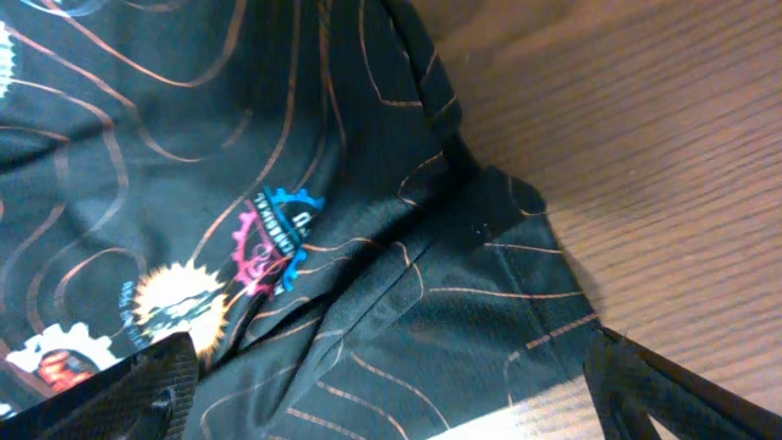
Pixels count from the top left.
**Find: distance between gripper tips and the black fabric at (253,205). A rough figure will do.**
8cm

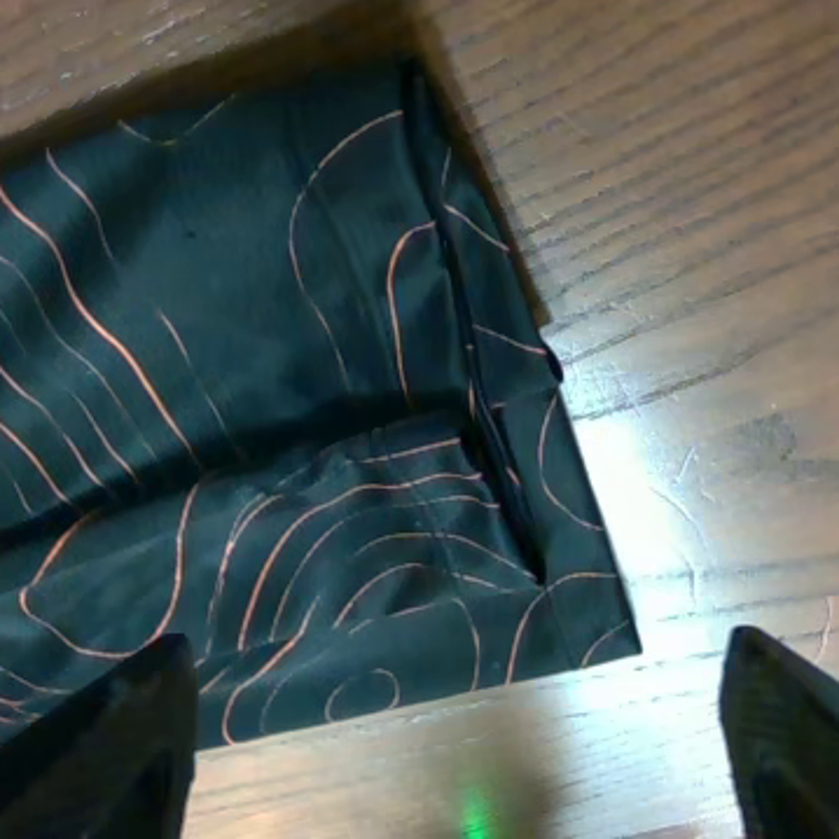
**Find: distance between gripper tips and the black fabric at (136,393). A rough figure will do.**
11cm

